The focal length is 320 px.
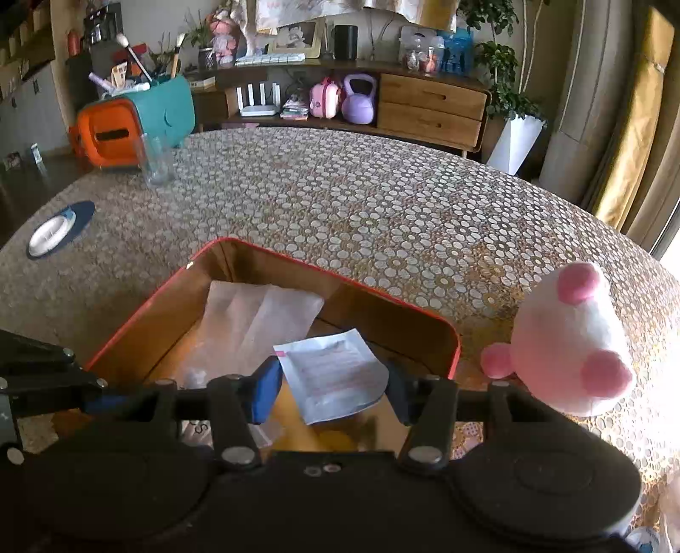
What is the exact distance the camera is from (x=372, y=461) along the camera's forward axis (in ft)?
0.176

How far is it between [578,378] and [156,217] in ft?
1.479

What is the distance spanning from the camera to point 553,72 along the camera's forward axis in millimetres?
980

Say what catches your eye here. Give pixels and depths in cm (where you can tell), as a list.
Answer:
- drinking glass (155, 161)
- white printed sachet (335, 374): 14.1 cm
- red-rimmed tin box (454, 340): 16.5 cm
- small white dish (51, 232)
- white gauze packet (250, 319): 20.2 cm

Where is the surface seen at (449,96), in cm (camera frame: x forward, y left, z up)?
(117.1, -52.6, 87.9)

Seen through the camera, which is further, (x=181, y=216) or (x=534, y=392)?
(x=181, y=216)

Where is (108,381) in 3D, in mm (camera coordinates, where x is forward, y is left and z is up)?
(161, 146, -59)

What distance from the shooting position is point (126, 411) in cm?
6.7

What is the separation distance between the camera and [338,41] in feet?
4.281

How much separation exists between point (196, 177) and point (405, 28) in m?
1.563

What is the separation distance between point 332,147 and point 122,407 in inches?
19.25

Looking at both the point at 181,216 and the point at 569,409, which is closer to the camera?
the point at 569,409

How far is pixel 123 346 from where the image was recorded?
16.6 centimetres

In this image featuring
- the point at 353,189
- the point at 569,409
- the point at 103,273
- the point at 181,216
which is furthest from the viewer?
the point at 353,189

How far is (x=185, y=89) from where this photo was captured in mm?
417

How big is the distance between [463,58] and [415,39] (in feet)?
0.901

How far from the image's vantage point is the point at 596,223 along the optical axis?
38.0cm

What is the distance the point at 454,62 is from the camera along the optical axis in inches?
49.06
